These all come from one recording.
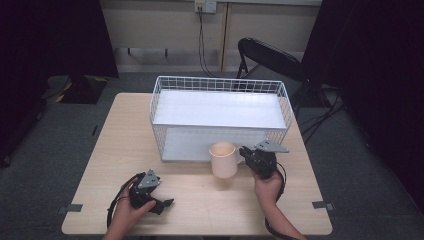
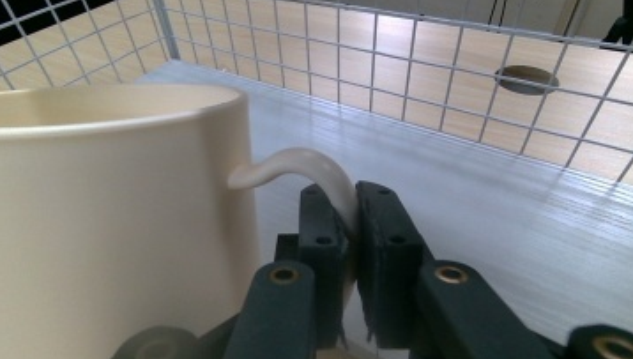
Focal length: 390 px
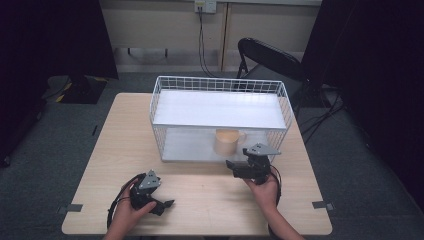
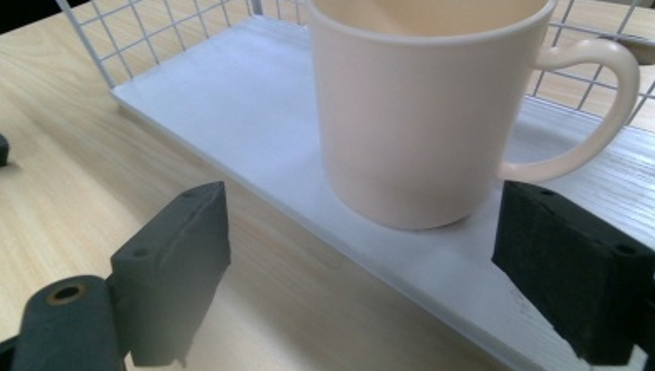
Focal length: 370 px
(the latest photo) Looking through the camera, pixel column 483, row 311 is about 13.7 cm away.
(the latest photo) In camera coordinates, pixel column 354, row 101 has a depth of 12.4 cm.
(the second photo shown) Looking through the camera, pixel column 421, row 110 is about 29.4 cm away.
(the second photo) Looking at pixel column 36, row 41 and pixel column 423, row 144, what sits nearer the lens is pixel column 423, row 144.
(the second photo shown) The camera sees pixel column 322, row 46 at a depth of 39.8 cm.
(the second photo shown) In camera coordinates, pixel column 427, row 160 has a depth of 23.4 cm.
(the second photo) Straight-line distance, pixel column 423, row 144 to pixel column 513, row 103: 11.0 cm.
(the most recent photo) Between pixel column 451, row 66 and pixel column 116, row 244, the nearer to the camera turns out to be pixel column 451, row 66.
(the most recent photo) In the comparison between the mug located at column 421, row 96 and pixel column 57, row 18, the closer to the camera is the mug located at column 421, row 96.
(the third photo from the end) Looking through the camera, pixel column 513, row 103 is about 30.4 cm away.
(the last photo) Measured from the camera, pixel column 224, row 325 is 16.1 cm away.
